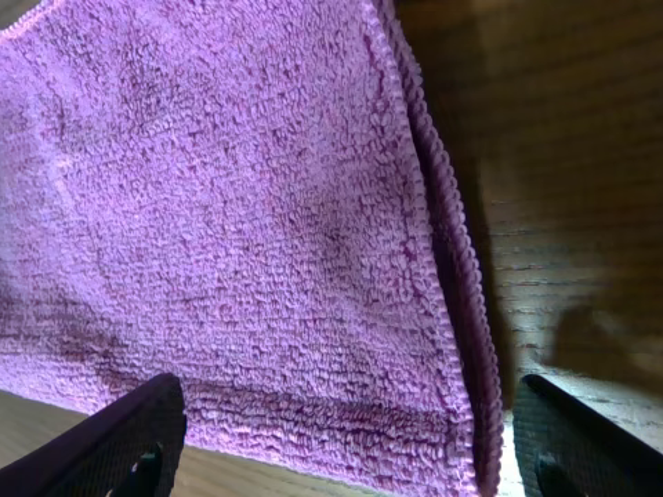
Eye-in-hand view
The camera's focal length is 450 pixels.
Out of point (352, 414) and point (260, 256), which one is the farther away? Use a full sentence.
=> Depth comparison of point (352, 414) and point (260, 256): the farther is point (260, 256).
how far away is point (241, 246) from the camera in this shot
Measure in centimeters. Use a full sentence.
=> From where the picture was taken, point (241, 246) is about 13.6 cm away.
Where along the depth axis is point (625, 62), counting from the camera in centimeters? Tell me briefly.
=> The distance between the lens and point (625, 62) is 8.3 cm.
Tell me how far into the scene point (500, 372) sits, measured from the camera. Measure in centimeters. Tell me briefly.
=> The camera's distance to point (500, 372) comes out to 11.0 cm.
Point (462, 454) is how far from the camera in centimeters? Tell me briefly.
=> In camera coordinates, point (462, 454) has a depth of 9.1 cm.
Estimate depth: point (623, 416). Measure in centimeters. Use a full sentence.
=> Relative to the camera, point (623, 416) sits at a depth of 9.7 cm.
